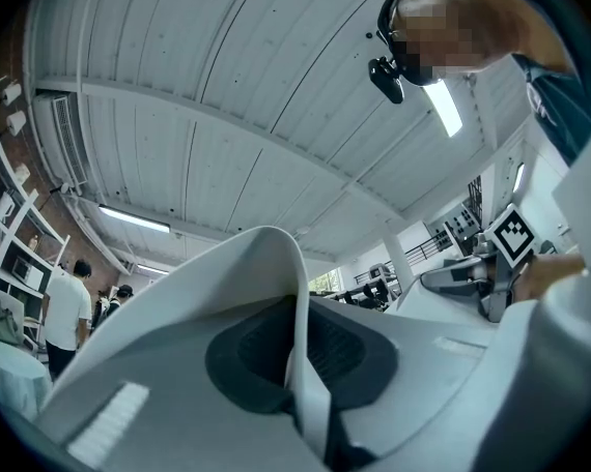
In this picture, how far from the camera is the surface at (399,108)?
1132 mm

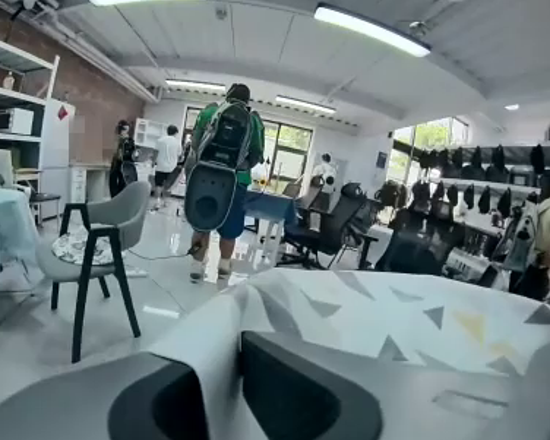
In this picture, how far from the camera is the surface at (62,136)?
1911 mm

